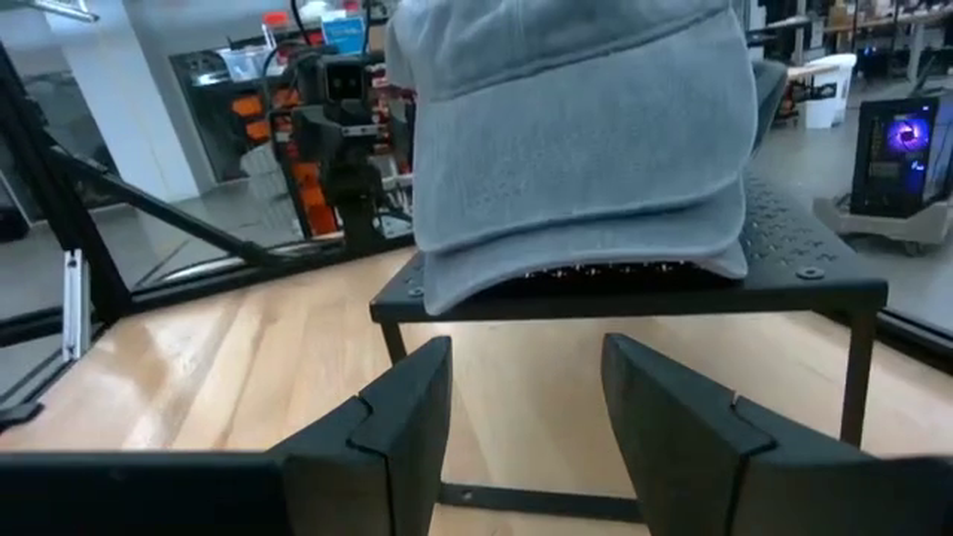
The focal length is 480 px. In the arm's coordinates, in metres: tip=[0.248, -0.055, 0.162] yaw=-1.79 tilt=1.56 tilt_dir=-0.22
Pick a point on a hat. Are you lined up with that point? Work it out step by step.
Hat: at (587, 97)
Going straight down, the gripper lands: below the picture
Offset right in the picture ≈ 0.041 m
Offset up in the picture ≈ 0.097 m
Picture right, in the arm's axes = (cos(yaw), sin(yaw)) = (cos(-1.79), sin(-1.79)) = (-0.217, -0.976)
Picture up, in the arm's axes = (-sin(yaw), cos(yaw)) = (0.976, -0.217)
Move = offset right * picture right + offset up * picture up = 0.041 * (-0.217, -0.976) + 0.097 * (0.976, -0.217) = (0.086, -0.061) m
New position = tip + move = (0.248, -0.055) + (0.086, -0.061) = (0.334, -0.116) m
Length of the move = sqrt(0.086^2 + (-0.061)^2) = 0.105 m
Lined up (within 0.02 m)? 0.105 >= 0.02, so no
